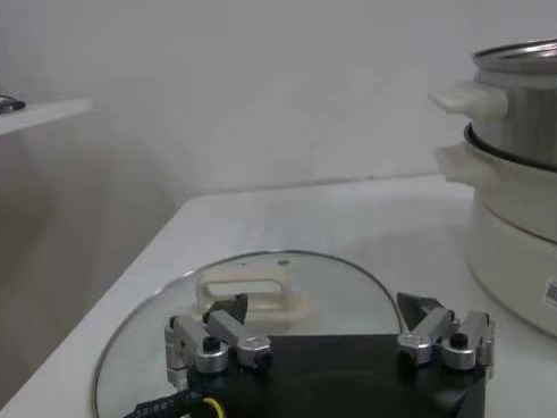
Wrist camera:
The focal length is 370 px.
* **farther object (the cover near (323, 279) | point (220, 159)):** Point (220, 159).
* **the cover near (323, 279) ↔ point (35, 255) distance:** 29.2 inches.
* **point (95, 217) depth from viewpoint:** 31.6 inches.
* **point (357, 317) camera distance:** 14.0 inches.
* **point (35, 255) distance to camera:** 34.0 inches.
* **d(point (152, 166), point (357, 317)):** 21.0 inches.
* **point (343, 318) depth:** 14.0 inches.
